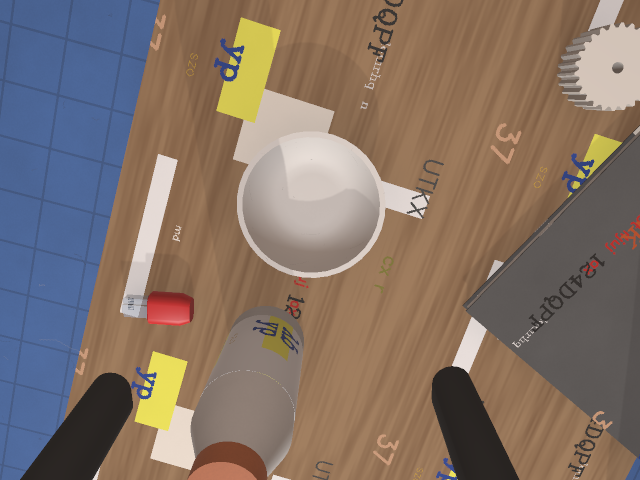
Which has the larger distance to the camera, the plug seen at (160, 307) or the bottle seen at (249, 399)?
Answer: plug
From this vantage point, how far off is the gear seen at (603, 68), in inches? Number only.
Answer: 11.4
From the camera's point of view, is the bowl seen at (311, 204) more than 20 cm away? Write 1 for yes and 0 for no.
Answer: 1
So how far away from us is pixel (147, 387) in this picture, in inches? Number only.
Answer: 14.3
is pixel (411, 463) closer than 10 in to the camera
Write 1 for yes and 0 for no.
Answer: 0
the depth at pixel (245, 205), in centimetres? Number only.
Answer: 31.3
